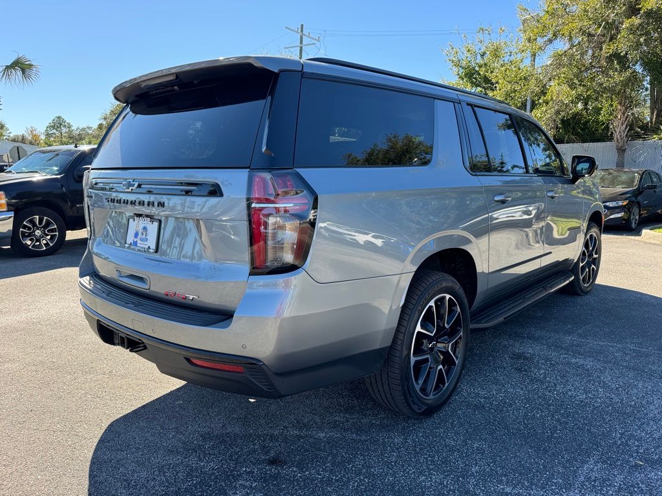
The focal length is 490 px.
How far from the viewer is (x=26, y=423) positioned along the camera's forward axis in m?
2.78

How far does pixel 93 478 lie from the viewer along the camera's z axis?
230cm

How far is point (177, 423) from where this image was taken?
2797 millimetres

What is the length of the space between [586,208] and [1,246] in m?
7.84

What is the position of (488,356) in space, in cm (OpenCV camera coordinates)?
(122, 84, 379)

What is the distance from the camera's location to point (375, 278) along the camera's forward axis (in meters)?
2.36

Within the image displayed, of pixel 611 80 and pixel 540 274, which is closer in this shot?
pixel 540 274

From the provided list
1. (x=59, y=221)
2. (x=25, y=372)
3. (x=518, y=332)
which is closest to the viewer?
(x=25, y=372)

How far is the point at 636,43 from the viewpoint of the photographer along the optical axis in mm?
12648

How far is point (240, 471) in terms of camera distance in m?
2.37

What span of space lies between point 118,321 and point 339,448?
52.2 inches

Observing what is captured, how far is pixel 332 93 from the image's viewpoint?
2439 mm

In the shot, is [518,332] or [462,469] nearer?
[462,469]

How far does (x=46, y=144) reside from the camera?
63844mm

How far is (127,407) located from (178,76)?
77.8 inches

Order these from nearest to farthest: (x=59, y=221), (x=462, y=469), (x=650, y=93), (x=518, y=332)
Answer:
(x=462, y=469) → (x=518, y=332) → (x=59, y=221) → (x=650, y=93)

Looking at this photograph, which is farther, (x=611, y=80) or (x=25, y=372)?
(x=611, y=80)

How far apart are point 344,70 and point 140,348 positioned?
1772mm

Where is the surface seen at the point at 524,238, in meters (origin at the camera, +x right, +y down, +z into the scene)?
(1.52, -0.07, 3.82)

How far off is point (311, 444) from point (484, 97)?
2.79 metres

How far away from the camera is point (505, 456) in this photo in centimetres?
249

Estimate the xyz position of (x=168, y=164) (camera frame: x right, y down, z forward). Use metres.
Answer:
(-0.80, -0.41, 2.41)

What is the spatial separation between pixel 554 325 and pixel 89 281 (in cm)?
389
